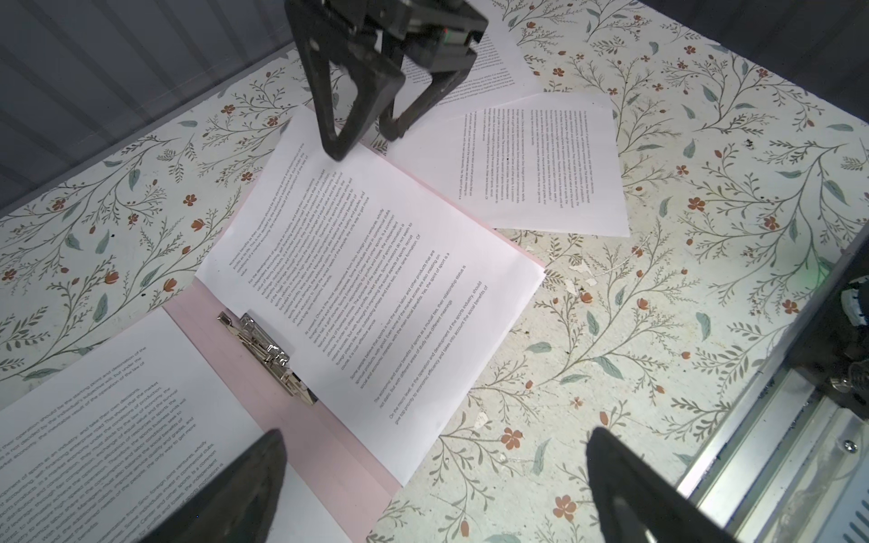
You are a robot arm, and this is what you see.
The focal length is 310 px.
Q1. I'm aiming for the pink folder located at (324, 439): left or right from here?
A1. Left, no doubt.

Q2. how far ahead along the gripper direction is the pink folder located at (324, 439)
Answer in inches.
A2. 5.0 in or so.

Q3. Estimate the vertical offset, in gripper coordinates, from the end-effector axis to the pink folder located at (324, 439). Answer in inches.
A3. Move 6.7 in down.

